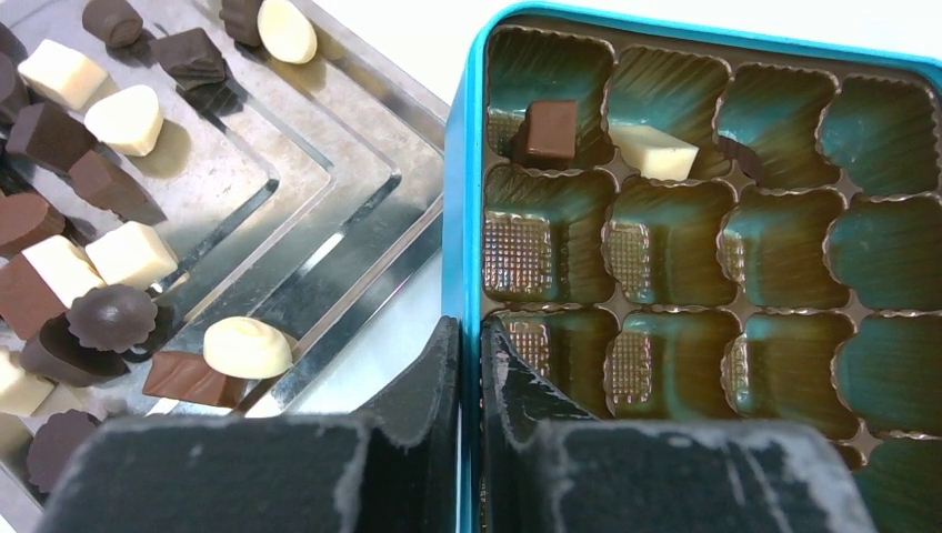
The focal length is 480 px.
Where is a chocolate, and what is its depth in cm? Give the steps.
Location: (544, 139)
Edge pixels: (542, 168), (546, 100)
Size in pixels = √((546 − 542)² + (168 − 100)²) = 68 px
Physical size ≈ 2.3 cm
Distance from the camera = focal length × physical size / size in pixels = 480 × 2.3 / 68 = 16.2 cm
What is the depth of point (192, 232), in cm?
23.4
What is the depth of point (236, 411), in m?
0.21
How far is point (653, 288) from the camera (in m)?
0.19
